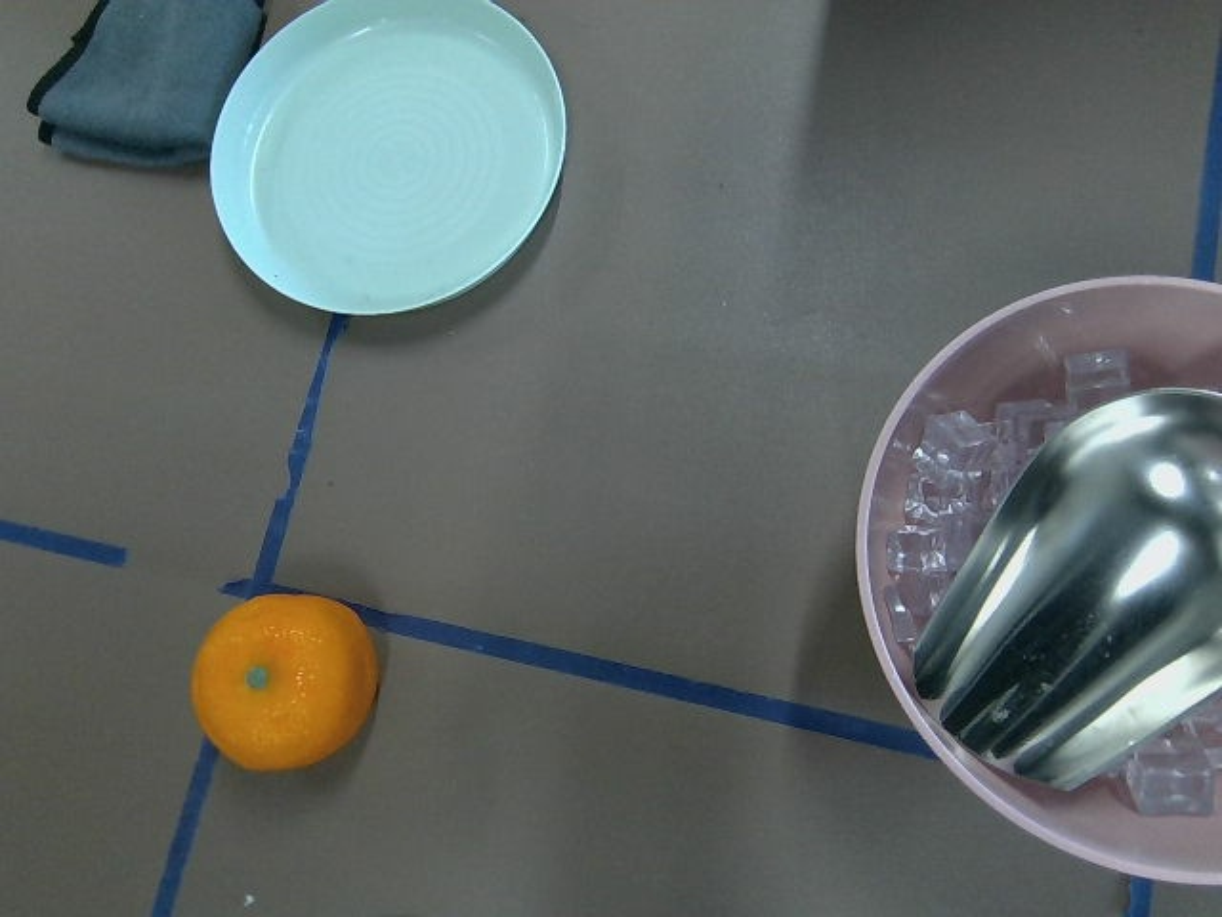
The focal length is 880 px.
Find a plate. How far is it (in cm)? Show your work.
Location: (388, 144)
Opposite edges: (212, 157), (562, 157)
Span in the image = 562 - 212 = 350 px
Physical span ≈ 18.4 cm
Distance from the camera = focal length · physical span / span in the image = 880 · 18.4 / 350 = 46.3 cm
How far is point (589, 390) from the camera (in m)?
0.43
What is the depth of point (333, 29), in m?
0.48
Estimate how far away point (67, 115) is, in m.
0.47
